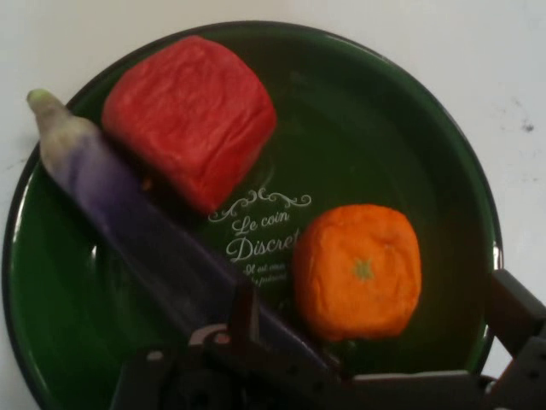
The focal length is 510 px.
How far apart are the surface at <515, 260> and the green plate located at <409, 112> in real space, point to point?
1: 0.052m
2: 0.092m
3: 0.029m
2: 0.092m
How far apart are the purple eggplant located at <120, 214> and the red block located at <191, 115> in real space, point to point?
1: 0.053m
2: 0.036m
1: 0.053m
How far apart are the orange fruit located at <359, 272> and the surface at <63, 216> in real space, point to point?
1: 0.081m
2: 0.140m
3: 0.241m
2: 0.140m
